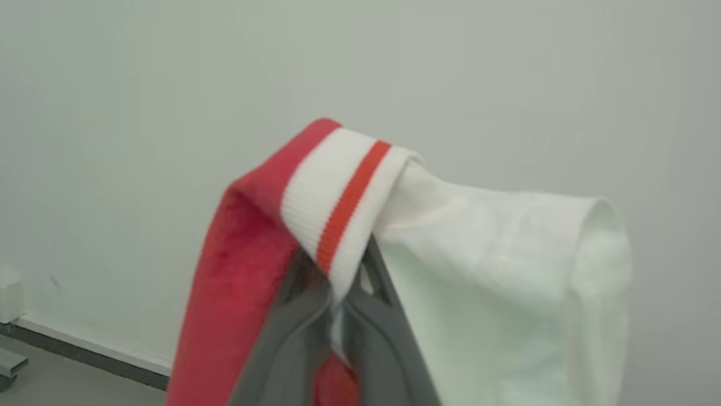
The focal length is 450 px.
Is the spot at pixel <90, 19> less than 30 cm from the camera? Return a boolean.
false

What's the spatial distance between the spot at pixel <411, 4> and the spot at pixel <169, 193>?
approximately 49.7 cm

I want to know how far the spot at pixel <661, 195> is from the spot at pixel <113, 48>.
approximately 83.3 cm

Which is the more distant of the spot at pixel <661, 195> and the spot at pixel <113, 48>?
the spot at pixel <113, 48>

